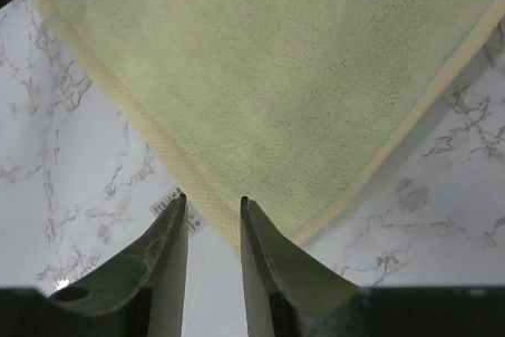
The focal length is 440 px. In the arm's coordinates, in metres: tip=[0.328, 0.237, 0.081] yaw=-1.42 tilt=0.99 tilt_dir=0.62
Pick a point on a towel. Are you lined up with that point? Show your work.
Towel: pixel (273, 25)
Going straight down, the gripper lands at: (296, 189)
Error right in the image ≈ -0.010 m
Error up in the image ≈ 0.078 m
Image right, in the arm's axes = (cos(yaw), sin(yaw)) = (cos(-1.42), sin(-1.42)) = (0.150, -0.989)
Image up, in the arm's axes = (-sin(yaw), cos(yaw)) = (0.989, 0.150)
Move = error right × image right + error up × image up = -0.010 × (0.150, -0.989) + 0.078 × (0.989, 0.150) = (0.076, 0.022) m
Target = tip + move = (0.328, 0.237) + (0.076, 0.022) = (0.404, 0.259) m
Length of the move = √(0.076² + 0.022²) = 0.079 m
Lined up (within 0.02 m)? 0.079 ≥ 0.02, so no
